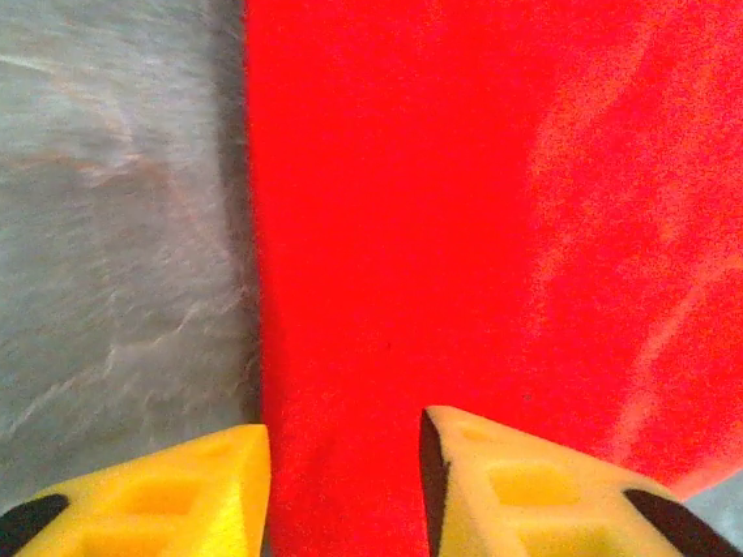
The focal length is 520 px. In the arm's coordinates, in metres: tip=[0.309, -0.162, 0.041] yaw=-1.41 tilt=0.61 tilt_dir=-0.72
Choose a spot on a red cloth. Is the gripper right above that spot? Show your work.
Red cloth: pixel (507, 123)
Spot straight below the gripper: (296, 394)
Offset right in the image ≈ 0.057 m
Offset up in the image ≈ 0.062 m
Image right, in the arm's axes = (cos(yaw), sin(yaw)) = (cos(-1.41), sin(-1.41)) = (0.160, -0.987)
Image up, in the arm's axes = (-sin(yaw), cos(yaw)) = (0.987, 0.160)
Move = offset right × image right + offset up × image up = 0.057 × (0.160, -0.987) + 0.062 × (0.987, 0.160) = (0.070, -0.046) m
Target = tip + move = (0.309, -0.162) + (0.070, -0.046) = (0.379, -0.208) m
Distance to move = √(0.070² + (-0.046)²) = 0.084 m
Lined up (within 0.02 m)? 0.084 ≥ 0.02, so no
